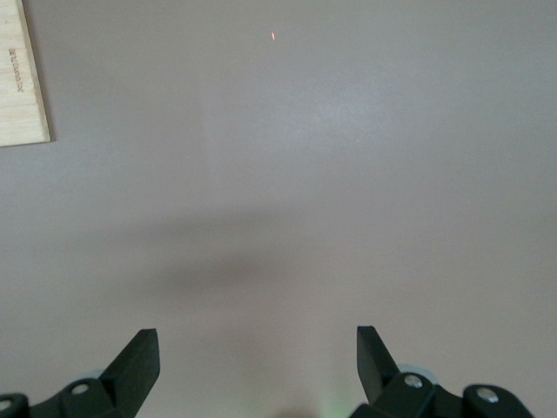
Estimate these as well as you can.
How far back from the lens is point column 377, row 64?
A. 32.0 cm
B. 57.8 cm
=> B.
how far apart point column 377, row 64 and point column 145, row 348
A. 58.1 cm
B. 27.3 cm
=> A.
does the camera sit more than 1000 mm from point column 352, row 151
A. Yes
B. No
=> B.
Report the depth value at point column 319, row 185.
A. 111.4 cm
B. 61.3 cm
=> B.
